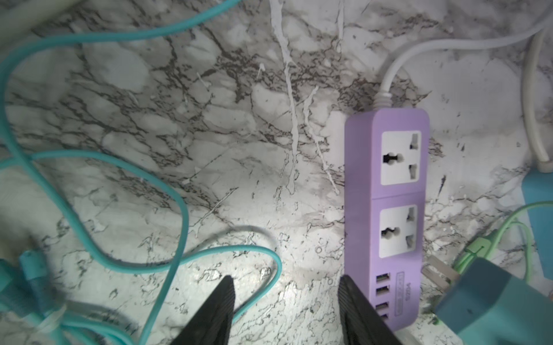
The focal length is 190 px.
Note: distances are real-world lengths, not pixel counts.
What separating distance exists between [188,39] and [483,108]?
254 millimetres

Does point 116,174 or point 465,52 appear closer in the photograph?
point 116,174

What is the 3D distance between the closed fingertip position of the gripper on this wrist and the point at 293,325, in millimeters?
90

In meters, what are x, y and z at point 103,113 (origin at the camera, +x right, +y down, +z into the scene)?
(-0.098, -0.032, 0.105)

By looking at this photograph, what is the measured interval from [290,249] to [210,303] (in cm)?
8.2

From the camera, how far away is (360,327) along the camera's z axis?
69 millimetres

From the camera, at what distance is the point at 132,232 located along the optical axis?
0.384 ft

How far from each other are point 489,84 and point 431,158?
0.294ft

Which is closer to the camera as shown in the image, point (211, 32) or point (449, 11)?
point (211, 32)

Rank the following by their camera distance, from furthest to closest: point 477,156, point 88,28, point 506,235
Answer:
point 506,235, point 477,156, point 88,28

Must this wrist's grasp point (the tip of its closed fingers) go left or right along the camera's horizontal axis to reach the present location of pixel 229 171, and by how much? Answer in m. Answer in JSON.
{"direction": "left", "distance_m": 0.035}

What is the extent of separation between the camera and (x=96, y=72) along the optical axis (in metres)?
0.102

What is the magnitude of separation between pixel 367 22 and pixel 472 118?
13.3 cm

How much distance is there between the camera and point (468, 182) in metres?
0.189

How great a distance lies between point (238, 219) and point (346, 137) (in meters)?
0.096

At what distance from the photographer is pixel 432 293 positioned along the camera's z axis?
0.198 metres

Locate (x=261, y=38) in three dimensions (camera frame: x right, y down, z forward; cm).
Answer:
(-1.3, -8.1, 12.2)

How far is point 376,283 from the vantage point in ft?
0.433

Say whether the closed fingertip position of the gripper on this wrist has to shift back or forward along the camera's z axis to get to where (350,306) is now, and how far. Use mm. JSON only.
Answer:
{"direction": "back", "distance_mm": 18}

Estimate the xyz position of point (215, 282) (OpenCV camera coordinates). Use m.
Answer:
(-0.047, 0.070, 0.135)

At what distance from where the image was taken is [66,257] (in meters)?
0.110

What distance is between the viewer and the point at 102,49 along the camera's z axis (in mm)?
102

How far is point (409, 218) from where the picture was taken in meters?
0.133

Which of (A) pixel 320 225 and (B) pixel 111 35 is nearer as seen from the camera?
(B) pixel 111 35

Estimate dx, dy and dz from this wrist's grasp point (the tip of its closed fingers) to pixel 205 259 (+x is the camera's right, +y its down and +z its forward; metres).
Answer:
(-0.052, 0.003, 0.036)

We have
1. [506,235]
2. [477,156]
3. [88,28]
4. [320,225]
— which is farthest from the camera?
[506,235]

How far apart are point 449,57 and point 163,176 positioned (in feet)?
0.783
